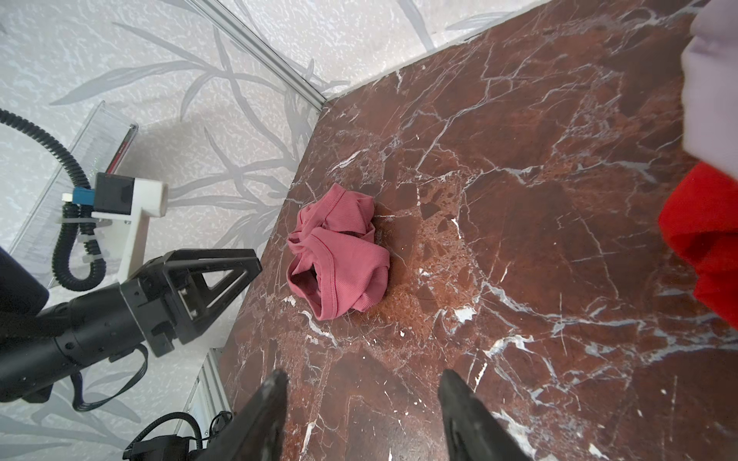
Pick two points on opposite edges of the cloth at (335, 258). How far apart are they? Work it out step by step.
Actual size: about 15.8 cm
Edges: (318, 200), (351, 309)
Size in pixels = sqrt((351 - 318)^2 + (309 - 200)^2) = 114 px
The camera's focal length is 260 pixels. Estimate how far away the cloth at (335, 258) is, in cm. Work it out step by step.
Depth = focal length * actual size / size in pixels = 260 * 15.8 / 114 = 36.0 cm
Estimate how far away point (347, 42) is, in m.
0.554
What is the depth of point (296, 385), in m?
0.407
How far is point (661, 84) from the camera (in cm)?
21.3
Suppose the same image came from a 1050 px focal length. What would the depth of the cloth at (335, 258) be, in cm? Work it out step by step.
Depth = focal length * actual size / size in pixels = 1050 * 15.8 / 114 = 145.5 cm
